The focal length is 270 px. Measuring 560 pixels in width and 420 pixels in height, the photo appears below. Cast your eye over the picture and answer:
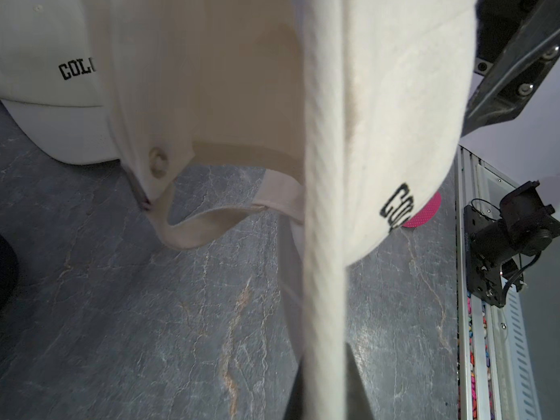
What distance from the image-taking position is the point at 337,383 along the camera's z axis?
6.1 centimetres

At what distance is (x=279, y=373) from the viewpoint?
0.287 m

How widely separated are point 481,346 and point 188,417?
398 millimetres

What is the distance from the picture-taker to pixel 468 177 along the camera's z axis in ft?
1.965

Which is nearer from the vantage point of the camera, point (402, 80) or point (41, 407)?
point (402, 80)

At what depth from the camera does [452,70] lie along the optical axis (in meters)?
0.077

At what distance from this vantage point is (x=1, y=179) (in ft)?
1.031

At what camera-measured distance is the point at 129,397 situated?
0.251m

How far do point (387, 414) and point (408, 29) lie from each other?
354 mm

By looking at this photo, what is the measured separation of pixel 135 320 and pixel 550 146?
89.4 centimetres

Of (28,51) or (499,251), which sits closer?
(28,51)

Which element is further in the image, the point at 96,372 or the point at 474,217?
the point at 474,217

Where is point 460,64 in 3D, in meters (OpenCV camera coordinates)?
(0.057, -0.043, 0.078)

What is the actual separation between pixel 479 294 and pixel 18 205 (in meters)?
0.607

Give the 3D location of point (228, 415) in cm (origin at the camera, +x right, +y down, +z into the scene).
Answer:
(-4.4, 17.4, 26.0)

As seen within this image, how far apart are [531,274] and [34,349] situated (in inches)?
29.14

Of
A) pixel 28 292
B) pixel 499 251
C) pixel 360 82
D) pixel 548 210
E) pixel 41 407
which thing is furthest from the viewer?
pixel 499 251

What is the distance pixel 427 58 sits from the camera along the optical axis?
7.0 centimetres

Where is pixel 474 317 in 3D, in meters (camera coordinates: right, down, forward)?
(0.310, 0.161, 0.395)

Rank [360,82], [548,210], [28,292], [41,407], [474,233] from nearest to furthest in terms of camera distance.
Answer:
[360,82]
[41,407]
[28,292]
[548,210]
[474,233]

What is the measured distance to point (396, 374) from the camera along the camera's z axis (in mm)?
317

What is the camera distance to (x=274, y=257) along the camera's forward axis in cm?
35.0

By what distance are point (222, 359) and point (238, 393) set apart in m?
0.032
